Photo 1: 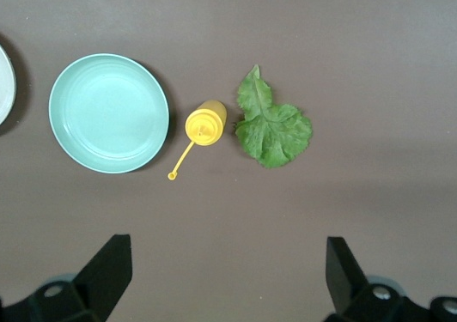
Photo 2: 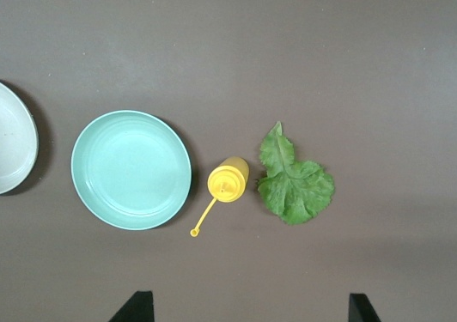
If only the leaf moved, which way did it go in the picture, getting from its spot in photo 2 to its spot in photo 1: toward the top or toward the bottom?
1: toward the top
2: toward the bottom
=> 1
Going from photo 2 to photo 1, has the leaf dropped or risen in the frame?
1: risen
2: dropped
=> 1
